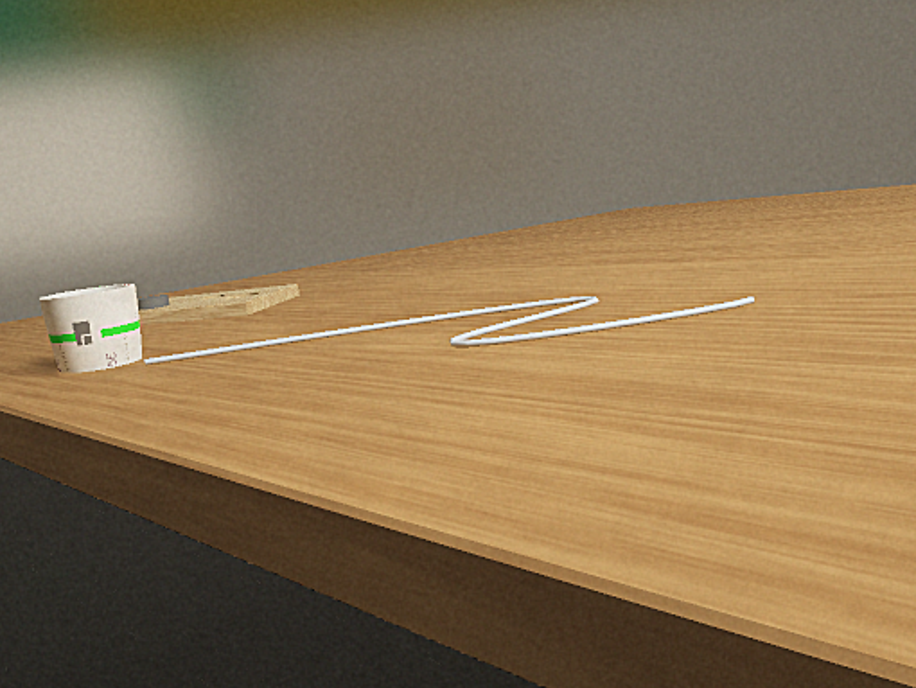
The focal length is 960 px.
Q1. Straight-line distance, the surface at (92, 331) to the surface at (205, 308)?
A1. 20 cm

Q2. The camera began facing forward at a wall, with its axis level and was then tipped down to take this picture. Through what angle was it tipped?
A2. 9 deg

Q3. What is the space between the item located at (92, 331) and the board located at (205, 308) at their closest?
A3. 15 cm

